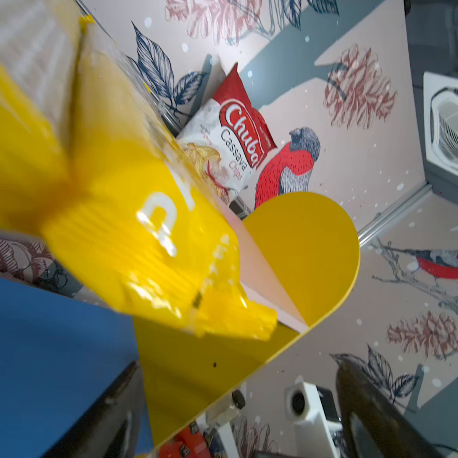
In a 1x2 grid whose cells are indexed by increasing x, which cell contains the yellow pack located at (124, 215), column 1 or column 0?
column 0
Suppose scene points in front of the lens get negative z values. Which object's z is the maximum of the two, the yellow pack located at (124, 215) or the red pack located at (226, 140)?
the yellow pack
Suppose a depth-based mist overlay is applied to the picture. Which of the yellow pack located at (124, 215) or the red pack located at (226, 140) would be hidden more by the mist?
the red pack
